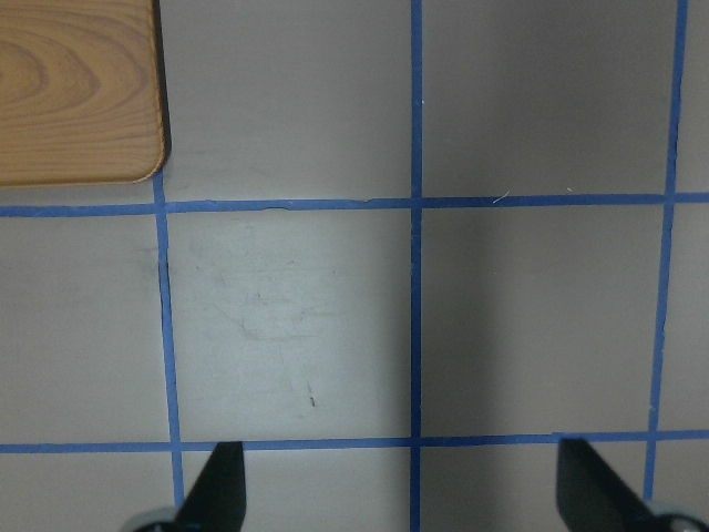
The camera sees the spot at pixel <506, 109> at a depth of 473 mm.
From the viewpoint of this photo, the spot at pixel <280, 115> is 471 mm away.
Relative to the camera, the spot at pixel <630, 397> sits at a depth of 513 mm.
The spot at pixel <21, 106> is at a depth of 464 mm.
